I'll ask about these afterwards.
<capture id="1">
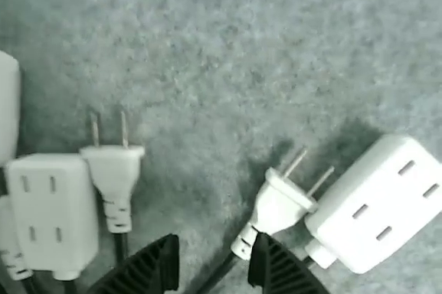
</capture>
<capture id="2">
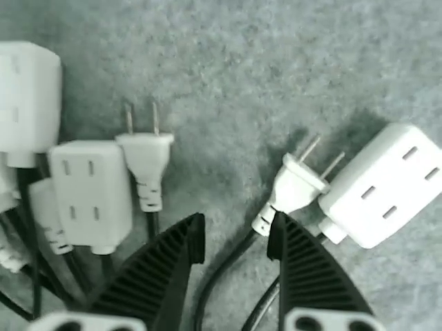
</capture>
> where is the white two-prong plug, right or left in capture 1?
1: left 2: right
1
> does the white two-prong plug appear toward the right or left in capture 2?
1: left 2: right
1
